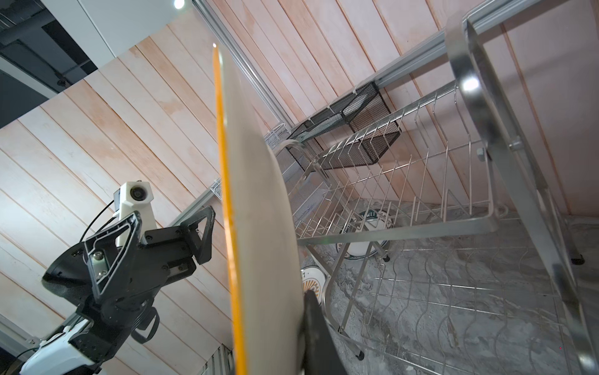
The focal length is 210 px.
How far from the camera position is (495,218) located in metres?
0.129

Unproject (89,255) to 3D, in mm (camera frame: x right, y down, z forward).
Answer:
(-209, 69, 221)

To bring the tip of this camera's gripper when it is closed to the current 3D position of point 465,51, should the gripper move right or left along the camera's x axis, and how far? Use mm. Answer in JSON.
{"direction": "right", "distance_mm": 131}

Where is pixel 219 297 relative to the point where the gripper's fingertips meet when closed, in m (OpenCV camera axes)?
(-0.241, 0.324, 0.650)

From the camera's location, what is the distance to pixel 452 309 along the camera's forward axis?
15.36 inches

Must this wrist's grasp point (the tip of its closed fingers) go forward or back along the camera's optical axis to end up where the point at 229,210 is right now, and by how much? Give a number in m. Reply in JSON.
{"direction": "back", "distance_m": 0.043}

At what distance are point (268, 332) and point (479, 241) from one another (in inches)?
22.64

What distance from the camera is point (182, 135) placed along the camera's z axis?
0.717 metres

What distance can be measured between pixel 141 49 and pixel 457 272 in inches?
40.11

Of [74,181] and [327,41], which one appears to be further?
[74,181]

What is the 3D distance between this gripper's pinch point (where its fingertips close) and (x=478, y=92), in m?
0.189

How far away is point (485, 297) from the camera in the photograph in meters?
0.371

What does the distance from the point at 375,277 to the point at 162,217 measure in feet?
2.222

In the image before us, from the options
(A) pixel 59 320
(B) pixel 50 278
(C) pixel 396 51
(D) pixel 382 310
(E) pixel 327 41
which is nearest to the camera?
(B) pixel 50 278

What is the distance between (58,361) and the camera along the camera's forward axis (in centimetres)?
29.0

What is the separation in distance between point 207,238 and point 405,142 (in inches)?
21.46

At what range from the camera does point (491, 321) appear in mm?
343

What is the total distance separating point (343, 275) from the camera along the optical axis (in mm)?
641

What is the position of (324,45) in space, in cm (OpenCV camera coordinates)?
(9.7, -33.9, 54.5)

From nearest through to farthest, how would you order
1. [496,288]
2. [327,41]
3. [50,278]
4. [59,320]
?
[50,278] → [496,288] → [327,41] → [59,320]

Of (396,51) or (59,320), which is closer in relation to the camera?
(396,51)

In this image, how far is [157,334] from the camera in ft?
2.233

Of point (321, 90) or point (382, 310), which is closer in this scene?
point (382, 310)

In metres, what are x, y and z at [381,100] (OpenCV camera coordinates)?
(0.219, -0.184, 0.488)

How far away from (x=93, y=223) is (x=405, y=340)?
2.839 ft

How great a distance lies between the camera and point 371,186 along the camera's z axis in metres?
0.800

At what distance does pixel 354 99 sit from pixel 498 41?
0.733 ft
